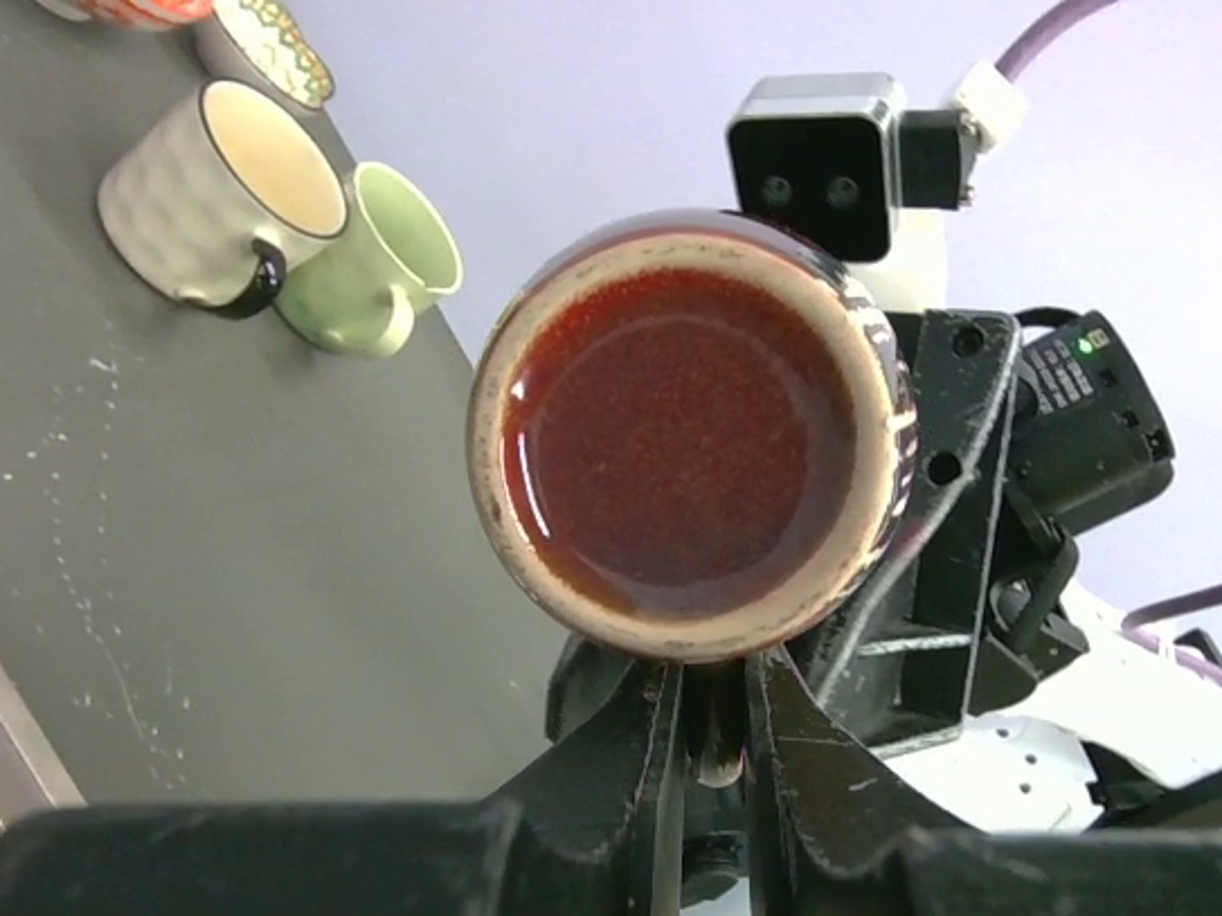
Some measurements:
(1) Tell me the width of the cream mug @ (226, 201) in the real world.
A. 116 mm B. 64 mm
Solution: A
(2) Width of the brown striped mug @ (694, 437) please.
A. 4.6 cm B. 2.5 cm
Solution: A
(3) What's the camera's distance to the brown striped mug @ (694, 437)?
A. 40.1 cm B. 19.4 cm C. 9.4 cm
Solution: C
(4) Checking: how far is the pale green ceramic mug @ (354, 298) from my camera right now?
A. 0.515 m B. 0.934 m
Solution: A
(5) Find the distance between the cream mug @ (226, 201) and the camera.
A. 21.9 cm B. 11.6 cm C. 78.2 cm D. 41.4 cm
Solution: D
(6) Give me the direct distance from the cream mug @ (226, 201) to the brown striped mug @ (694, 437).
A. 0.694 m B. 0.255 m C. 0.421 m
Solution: C
